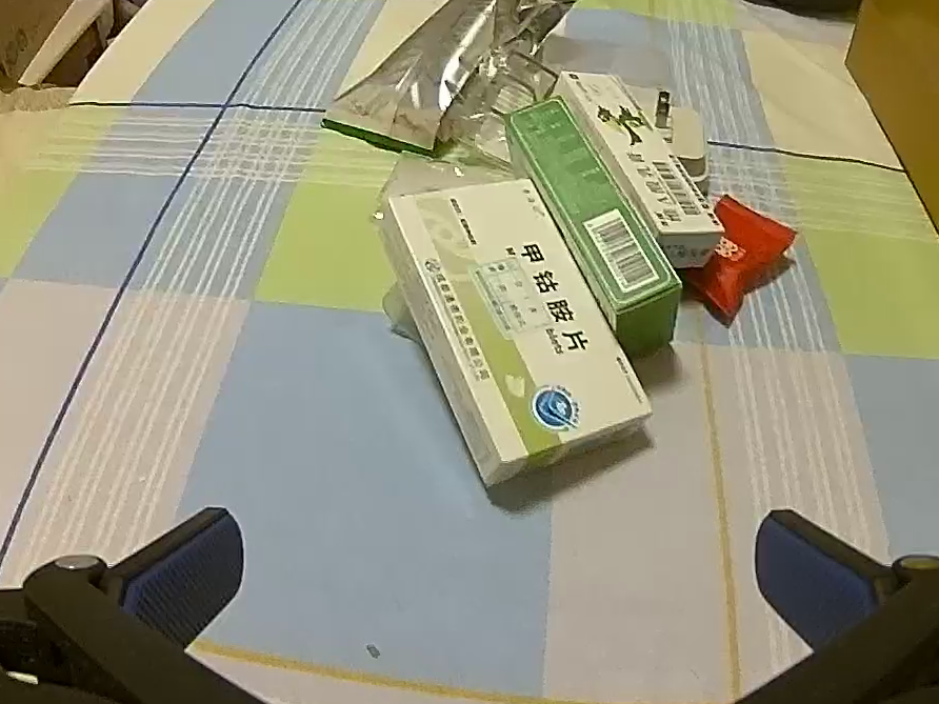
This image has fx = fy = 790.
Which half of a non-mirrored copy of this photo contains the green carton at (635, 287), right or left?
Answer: right
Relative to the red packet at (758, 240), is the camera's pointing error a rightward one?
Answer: no
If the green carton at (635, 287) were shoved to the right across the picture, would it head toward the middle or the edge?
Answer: the edge
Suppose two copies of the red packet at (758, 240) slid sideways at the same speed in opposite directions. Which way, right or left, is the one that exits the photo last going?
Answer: left
